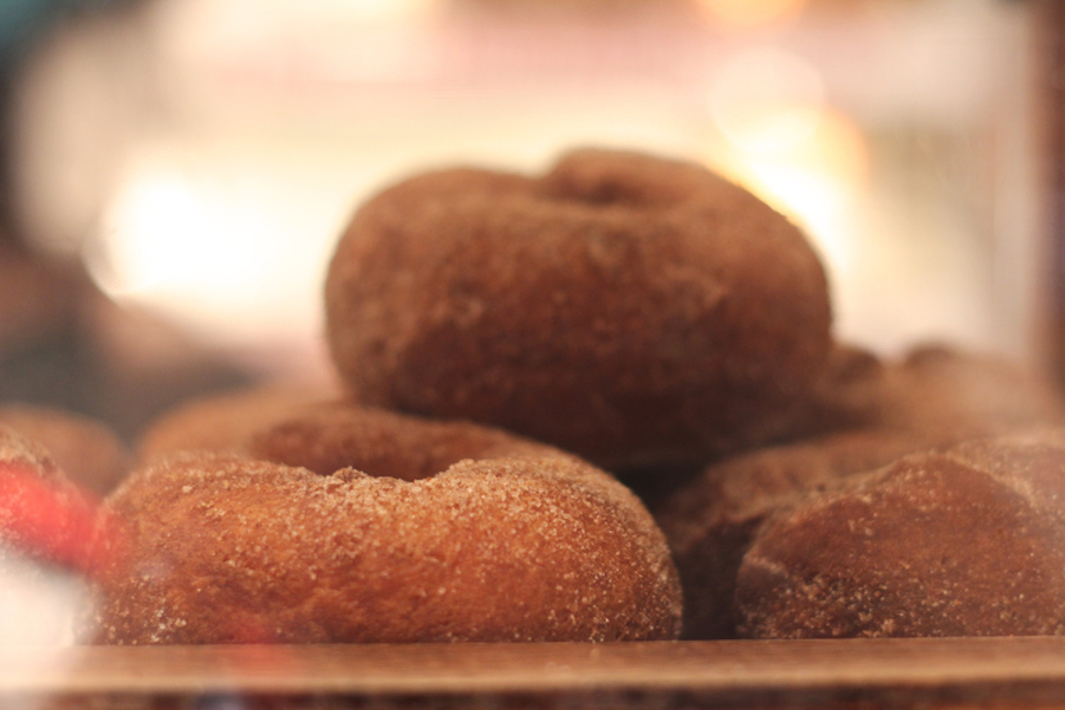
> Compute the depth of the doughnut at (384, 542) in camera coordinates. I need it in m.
The camera is separated from the doughnut at (384, 542) by 0.215m.
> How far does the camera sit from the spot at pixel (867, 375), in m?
Measured from the camera, the spot at pixel (867, 375) is 0.292m away.
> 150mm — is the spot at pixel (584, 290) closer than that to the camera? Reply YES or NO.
NO
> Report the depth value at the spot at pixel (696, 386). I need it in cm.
The range from the camera to the spot at pixel (696, 386) is 25.4cm.
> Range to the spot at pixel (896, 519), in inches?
The distance from the camera to the spot at pixel (896, 519) is 9.0in.
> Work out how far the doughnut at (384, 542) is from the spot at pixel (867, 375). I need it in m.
The distance separating the doughnut at (384, 542) and the spot at pixel (867, 375) is roughly 0.119m.
